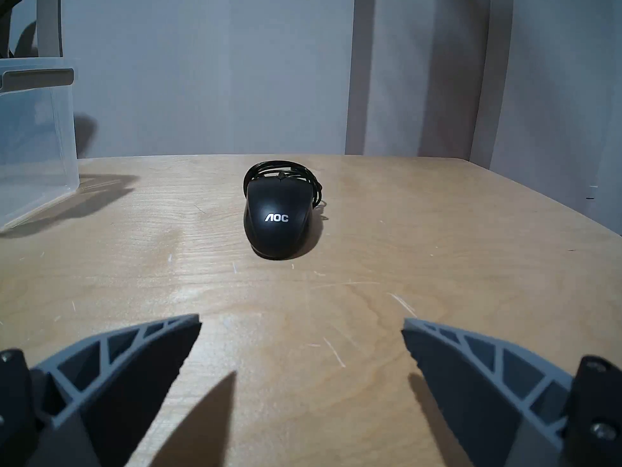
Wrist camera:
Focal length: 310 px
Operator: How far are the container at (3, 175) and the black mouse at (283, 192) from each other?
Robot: About 277 millimeters, straight-line.
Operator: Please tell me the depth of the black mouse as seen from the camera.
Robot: The depth is 250 millimeters.
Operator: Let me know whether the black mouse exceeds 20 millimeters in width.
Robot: yep
